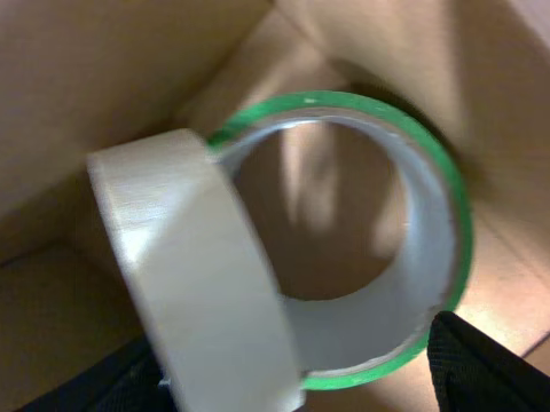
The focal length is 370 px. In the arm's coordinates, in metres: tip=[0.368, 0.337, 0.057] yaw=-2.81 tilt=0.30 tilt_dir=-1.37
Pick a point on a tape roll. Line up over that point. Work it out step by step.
Tape roll: at (361, 331)
Spot straight below the gripper: (305, 264)
Error right in the picture ≈ 0.020 m
Error up in the picture ≈ -0.018 m
Picture right, in the arm's axes = (cos(yaw), sin(yaw)) = (cos(-2.81), sin(-2.81)) = (-0.946, -0.326)
Picture up, in the arm's axes = (-sin(yaw), cos(yaw)) = (0.326, -0.946)
Move = error right · picture right + error up · picture up = 0.020 · (-0.946, -0.326) + (-0.018) · (0.326, -0.946) = (-0.025, 0.011) m
Target = tip + move = (0.368, 0.337) + (-0.025, 0.011) = (0.343, 0.348) m
Length of the move = √((-0.025)² + 0.011²) = 0.027 m
Lined up before moving (within 0.02 m)? 0.027 ≥ 0.02, so no
